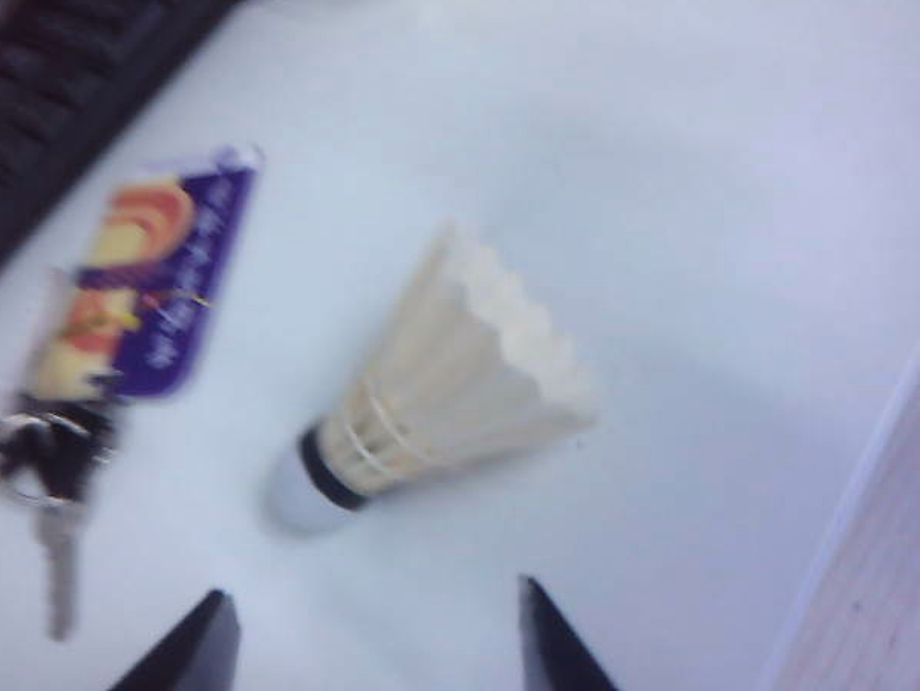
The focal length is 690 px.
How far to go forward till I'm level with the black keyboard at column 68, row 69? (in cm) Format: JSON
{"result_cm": 26.0}
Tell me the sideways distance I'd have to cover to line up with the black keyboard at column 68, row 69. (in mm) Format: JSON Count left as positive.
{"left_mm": 160}
